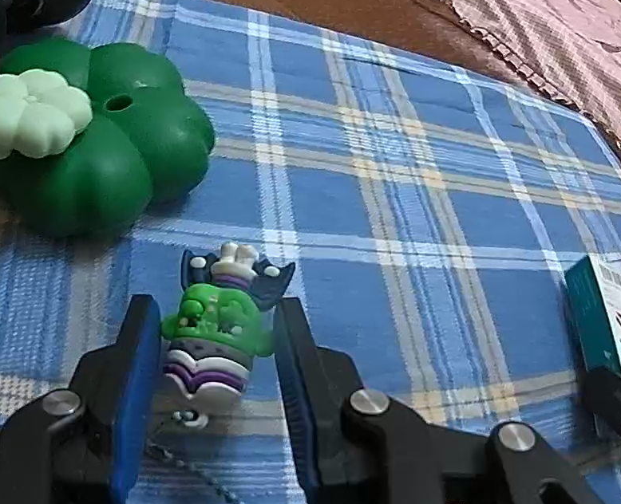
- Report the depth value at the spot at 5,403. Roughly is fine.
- 4 inches
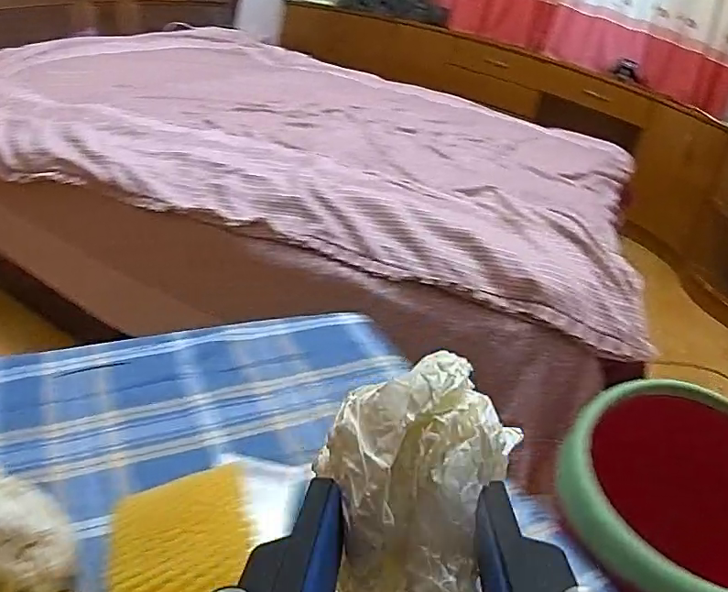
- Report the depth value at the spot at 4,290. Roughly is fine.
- 53 inches
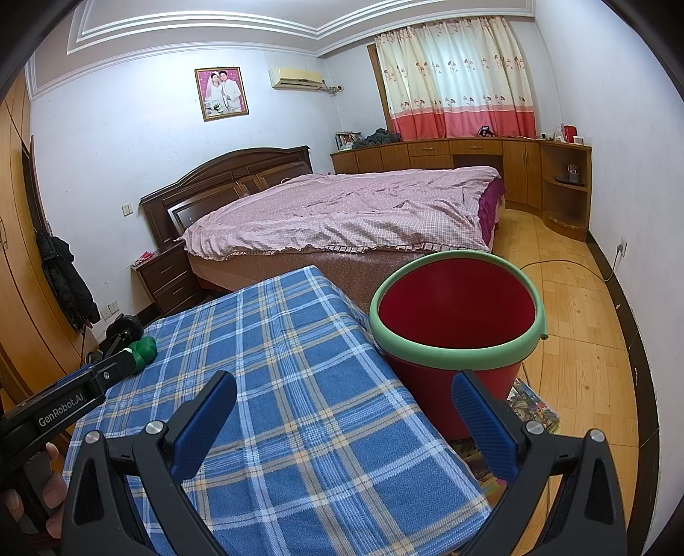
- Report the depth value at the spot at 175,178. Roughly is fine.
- 71 inches
